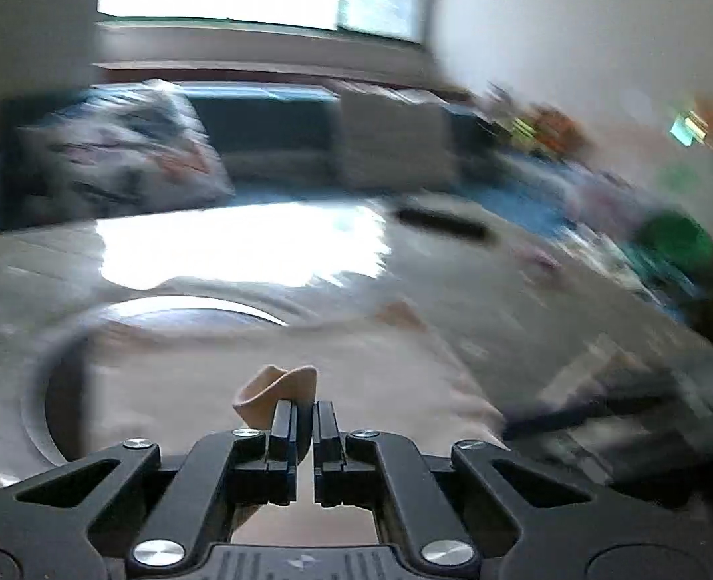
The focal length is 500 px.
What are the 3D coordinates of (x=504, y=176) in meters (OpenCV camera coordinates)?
(0.761, -0.573, 2.403)

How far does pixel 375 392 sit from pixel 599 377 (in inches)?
8.88

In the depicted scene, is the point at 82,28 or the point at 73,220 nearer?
the point at 73,220

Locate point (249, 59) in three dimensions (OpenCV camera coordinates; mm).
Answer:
(-556, -1246, 2425)

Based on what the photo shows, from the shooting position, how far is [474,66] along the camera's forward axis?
8.800ft

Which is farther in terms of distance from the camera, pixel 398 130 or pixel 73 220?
pixel 398 130

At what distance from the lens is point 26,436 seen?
0.834ft

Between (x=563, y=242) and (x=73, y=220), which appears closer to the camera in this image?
(x=73, y=220)

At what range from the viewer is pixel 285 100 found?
1.916 meters

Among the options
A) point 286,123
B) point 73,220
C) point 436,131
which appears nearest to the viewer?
point 73,220

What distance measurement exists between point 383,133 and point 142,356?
1904 millimetres

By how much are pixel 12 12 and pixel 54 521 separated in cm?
204.0

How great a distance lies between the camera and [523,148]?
2.339 meters

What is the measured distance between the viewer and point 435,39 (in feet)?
9.582

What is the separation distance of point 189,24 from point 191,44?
11.9 cm

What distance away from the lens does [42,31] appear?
1400 millimetres

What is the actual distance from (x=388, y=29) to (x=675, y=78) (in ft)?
6.114

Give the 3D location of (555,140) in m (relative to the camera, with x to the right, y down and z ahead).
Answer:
(0.992, -0.726, 2.221)

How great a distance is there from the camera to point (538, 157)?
229.6 centimetres

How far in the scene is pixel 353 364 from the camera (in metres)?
0.383

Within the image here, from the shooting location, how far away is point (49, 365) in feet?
1.042

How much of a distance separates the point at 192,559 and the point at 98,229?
0.579 metres

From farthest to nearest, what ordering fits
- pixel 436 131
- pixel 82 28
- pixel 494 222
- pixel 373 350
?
pixel 436 131 > pixel 82 28 > pixel 494 222 > pixel 373 350
